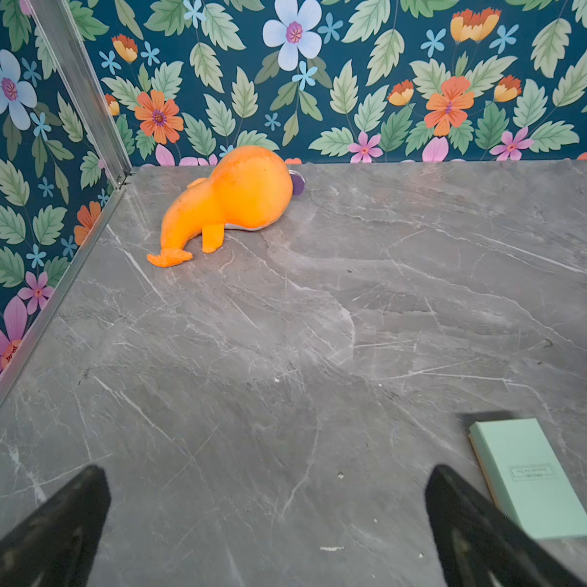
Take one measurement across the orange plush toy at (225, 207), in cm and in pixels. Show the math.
Real size ≈ 21.9 cm
Edges: (154, 264), (283, 161)
Size in pixels = sqrt((283 - 154)^2 + (264 - 161)^2) = 165 px
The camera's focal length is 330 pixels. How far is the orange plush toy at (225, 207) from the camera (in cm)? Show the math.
Depth = focal length * real size / size in pixels = 330 * 21.9 / 165 = 43.8 cm
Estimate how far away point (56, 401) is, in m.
0.354
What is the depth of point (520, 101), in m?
0.500
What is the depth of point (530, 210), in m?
0.477
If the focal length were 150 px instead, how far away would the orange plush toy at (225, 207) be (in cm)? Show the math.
Depth = focal length * real size / size in pixels = 150 * 21.9 / 165 = 19.9 cm
